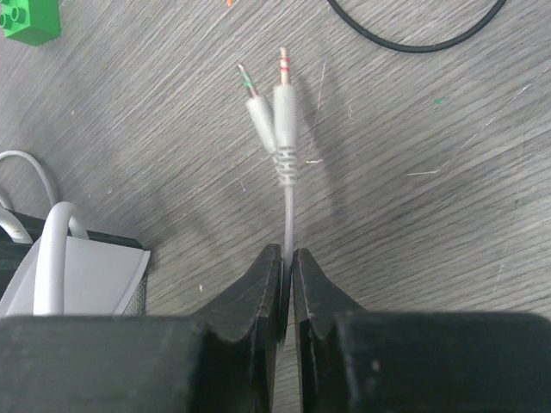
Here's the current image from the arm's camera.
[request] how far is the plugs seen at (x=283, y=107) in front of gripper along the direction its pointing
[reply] roughly 47 mm
